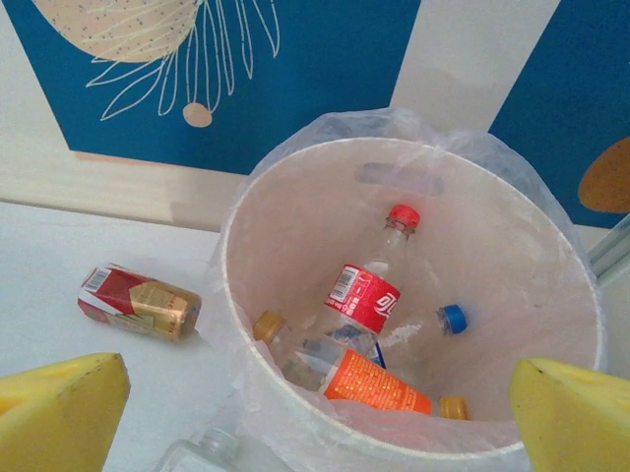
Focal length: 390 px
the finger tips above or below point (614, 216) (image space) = Below
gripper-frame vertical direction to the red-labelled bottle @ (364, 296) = Down
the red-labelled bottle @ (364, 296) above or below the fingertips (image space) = Above
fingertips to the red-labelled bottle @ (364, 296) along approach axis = 22 centimetres
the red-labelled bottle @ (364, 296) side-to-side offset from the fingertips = Right 4 centimetres
